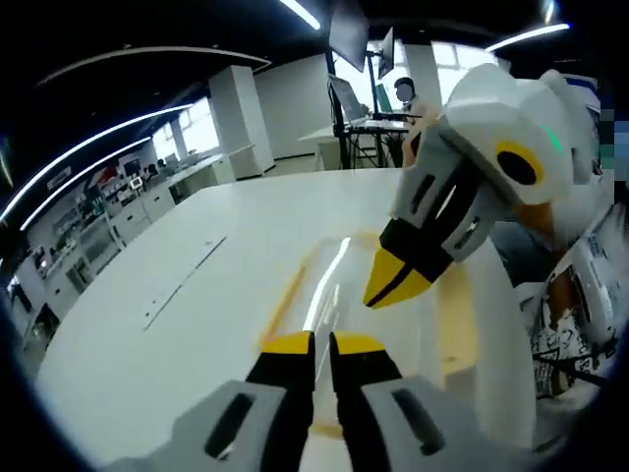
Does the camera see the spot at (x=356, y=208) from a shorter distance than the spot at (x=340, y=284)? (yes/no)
no
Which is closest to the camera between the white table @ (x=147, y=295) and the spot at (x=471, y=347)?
the spot at (x=471, y=347)
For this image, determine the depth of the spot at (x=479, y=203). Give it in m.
0.103 metres
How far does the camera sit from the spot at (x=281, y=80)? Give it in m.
3.840 metres
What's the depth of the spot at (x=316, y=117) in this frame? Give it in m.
4.202 metres
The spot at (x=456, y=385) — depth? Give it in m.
0.128 metres
